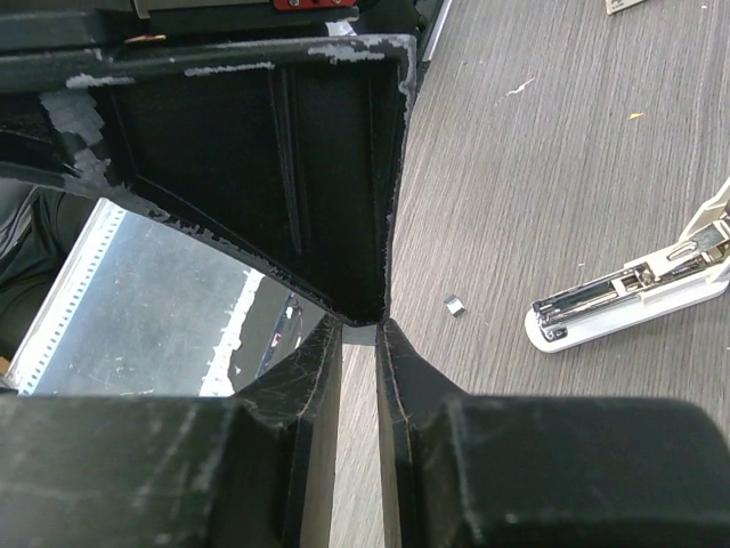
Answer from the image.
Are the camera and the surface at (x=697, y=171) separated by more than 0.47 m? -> No
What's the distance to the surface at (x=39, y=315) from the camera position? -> 0.694 m
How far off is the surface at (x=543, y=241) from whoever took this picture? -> 0.299 m
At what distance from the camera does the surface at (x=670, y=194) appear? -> 0.268 m
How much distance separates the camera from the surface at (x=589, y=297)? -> 0.247 m
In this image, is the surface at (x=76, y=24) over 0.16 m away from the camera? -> No
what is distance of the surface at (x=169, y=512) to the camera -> 0.029 m
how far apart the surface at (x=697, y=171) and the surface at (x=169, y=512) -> 0.326 m
